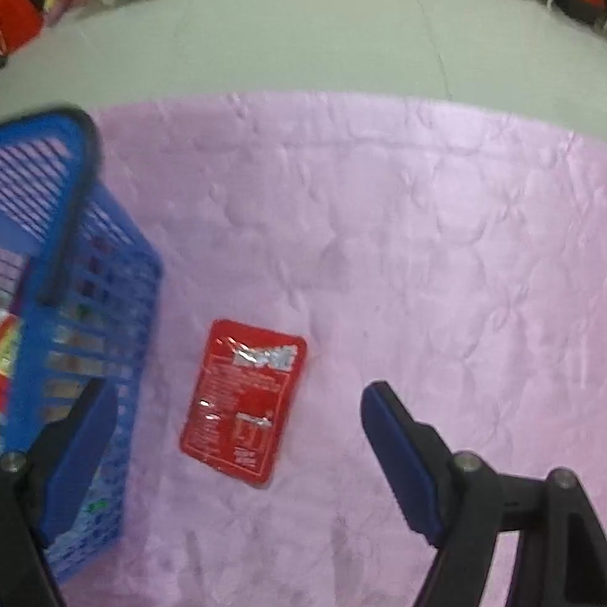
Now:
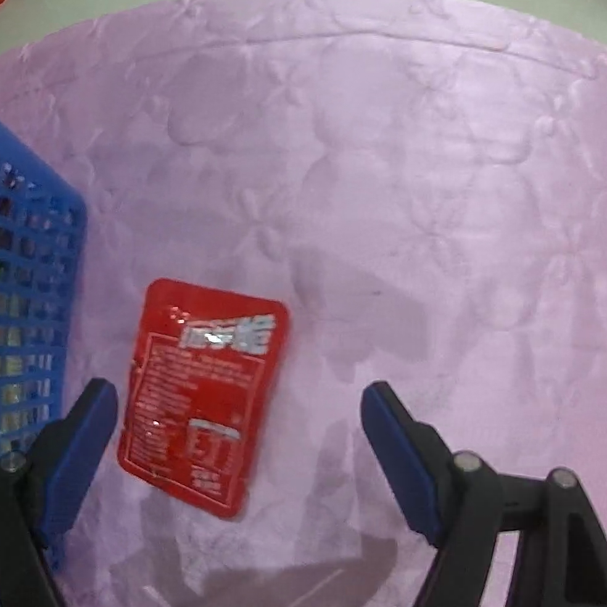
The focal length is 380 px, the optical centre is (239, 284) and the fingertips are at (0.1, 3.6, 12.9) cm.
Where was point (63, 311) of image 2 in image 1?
[144, 337]
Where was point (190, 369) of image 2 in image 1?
[240, 379]
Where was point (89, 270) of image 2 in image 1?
[164, 309]
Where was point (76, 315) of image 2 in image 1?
[153, 340]
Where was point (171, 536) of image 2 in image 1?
[215, 502]
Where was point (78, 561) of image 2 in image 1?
[133, 530]
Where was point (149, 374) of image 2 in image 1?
[210, 383]
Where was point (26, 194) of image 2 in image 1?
[124, 247]
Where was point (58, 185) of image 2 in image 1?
[143, 244]
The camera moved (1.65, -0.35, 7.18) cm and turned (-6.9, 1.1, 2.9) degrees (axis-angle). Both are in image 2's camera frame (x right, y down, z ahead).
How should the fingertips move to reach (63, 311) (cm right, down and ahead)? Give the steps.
In image 1: (144, 337)
Lens distortion: too large to triangulate
Estimated depth: about 15.9 cm
Right of the camera: about -8.0 cm
Down from the camera: about 1.3 cm
From the fingertips = (right, down, depth) - fingertips = (-8.0, 1.3, 15.9) - (0.1, 3.6, 12.9) = (-8.1, -2.3, 3.0) cm
Would closing now pinch that exact spot? no
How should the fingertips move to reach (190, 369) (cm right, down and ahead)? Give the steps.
In image 1: (240, 379)
Lens distortion: small
Without the rotation = (240, 379) rotated by (6.9, -1.1, -2.9) degrees = (236, 332)
Shift in x = 236 - 190 = 46 px
Pixels from centre = 236 - 239 = -3 px
Depth = (focal length * move right - pixels from centre * move ahead) / shift = (380 * 1.65 - (-3) * 7.18) / 46 = (627 - (-21.54)) / 46 = 648.54 / 46 = 14.1 cm
Right of the camera = (x - centre x) * depth / focal length = (190 - 239) * 14.1 / 380 = -1.8 cm
Down from the camera = (y - centre y) * depth / focal length = (369 - 284) * 14.1 / 380 = 3.2 cm
From the fingertips = (right, down, depth) - fingertips = (-1.8, 3.2, 14.1) - (0.1, 3.6, 12.9) = (-1.9, -0.4, 1.2) cm
Would closing now pinch that exact spot? maybe
